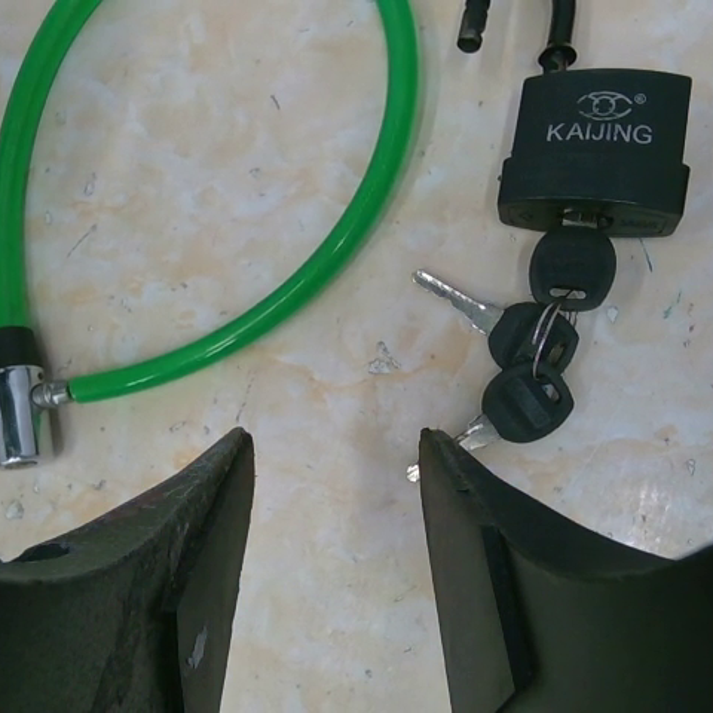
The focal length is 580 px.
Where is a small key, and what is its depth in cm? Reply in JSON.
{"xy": [574, 259], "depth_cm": 18.8}
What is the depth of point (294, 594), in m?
0.217
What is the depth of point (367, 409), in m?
0.218
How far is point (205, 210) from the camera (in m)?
0.243
